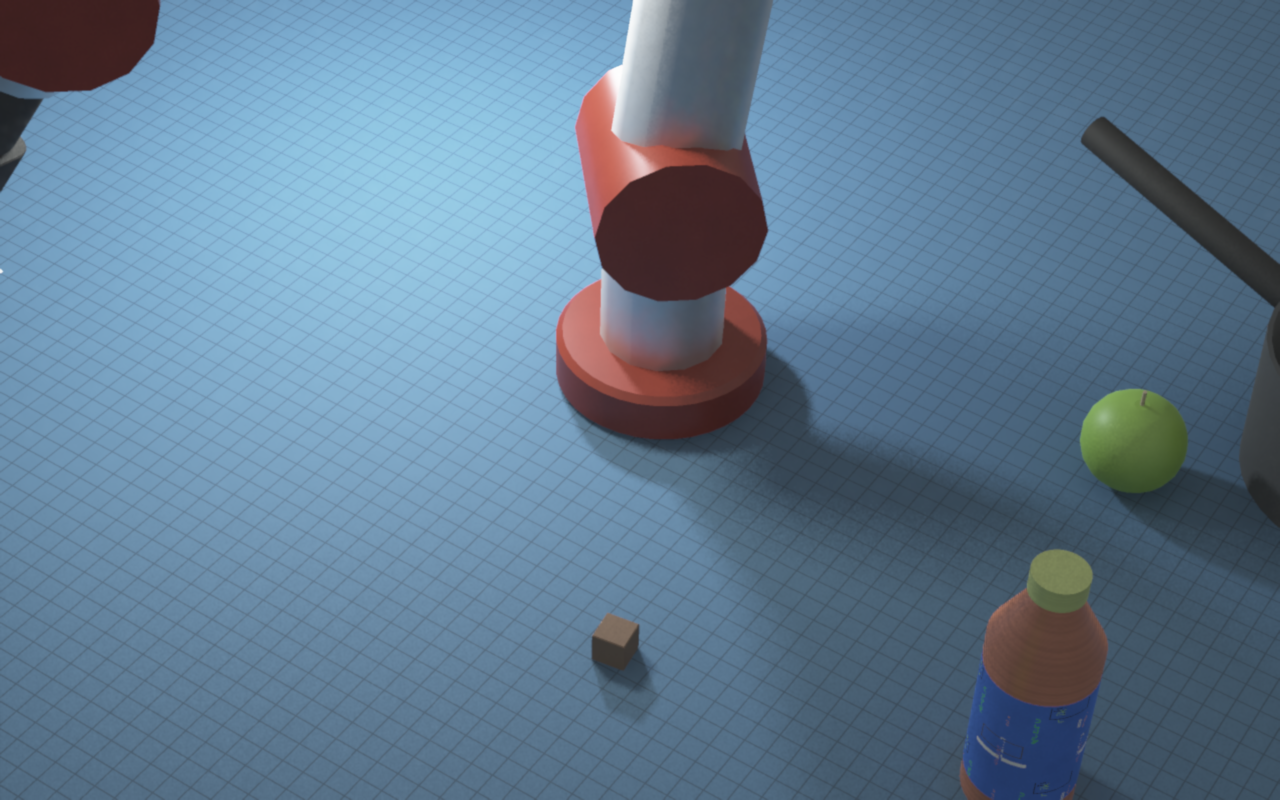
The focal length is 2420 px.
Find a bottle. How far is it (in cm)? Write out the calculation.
Pixel: (1036, 687)
Edge pixels: (979, 667), (1098, 690)
Span in the image = sqrt((1098 - 979)^2 + (690 - 667)^2) = 121 px
Actual span: about 6.0 cm
Depth = focal length * actual span / span in the image = 2420 * 6.0 / 121 = 120.0 cm
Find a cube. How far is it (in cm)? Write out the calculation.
Pixel: (615, 641)
Edge pixels: (606, 664), (623, 618)
Span in the image = sqrt((623 - 606)^2 + (664 - 618)^2) = 49 px
Actual span: about 2.7 cm
Depth = focal length * actual span / span in the image = 2420 * 2.7 / 49 = 133.3 cm
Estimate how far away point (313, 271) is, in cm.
157.3
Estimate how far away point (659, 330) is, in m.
1.44
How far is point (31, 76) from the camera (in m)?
1.21
